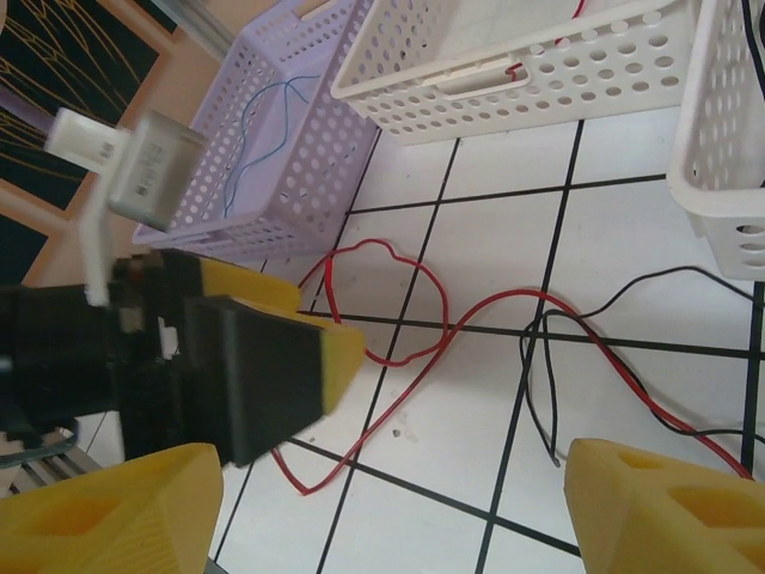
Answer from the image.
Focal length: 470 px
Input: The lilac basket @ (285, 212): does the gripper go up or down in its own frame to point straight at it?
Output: Down.
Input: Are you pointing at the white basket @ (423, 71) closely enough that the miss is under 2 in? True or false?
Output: False.
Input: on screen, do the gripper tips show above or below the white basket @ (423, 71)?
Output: Below.
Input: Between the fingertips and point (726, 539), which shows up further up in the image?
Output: The fingertips.
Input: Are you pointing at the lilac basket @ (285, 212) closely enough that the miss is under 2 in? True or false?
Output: False.
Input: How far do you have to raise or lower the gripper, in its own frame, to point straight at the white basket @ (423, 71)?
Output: 2.5 in up.
